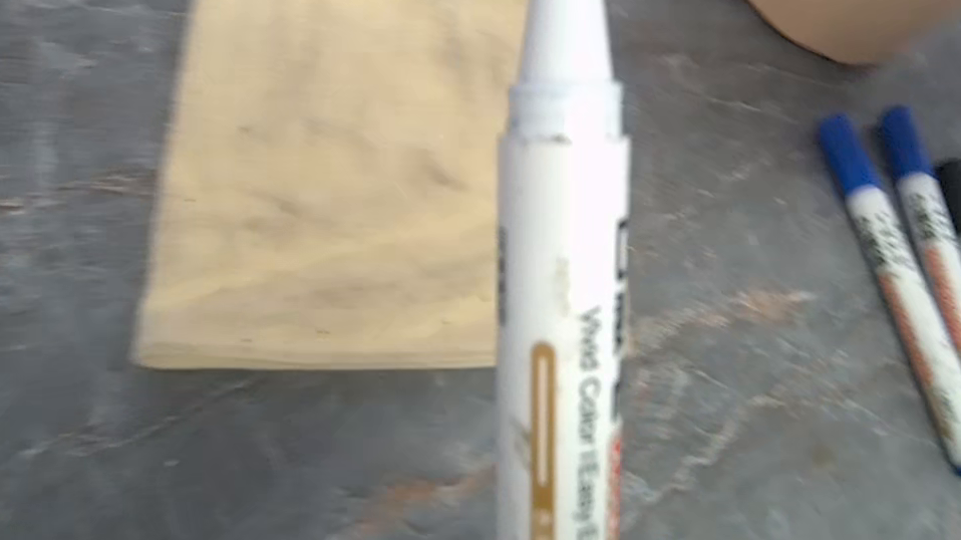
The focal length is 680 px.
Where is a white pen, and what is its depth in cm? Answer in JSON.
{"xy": [567, 151], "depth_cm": 6.1}
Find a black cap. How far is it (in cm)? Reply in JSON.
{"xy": [955, 176], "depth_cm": 29.6}
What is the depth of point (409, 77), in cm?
22.1
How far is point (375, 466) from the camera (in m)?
0.175
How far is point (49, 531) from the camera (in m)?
0.147
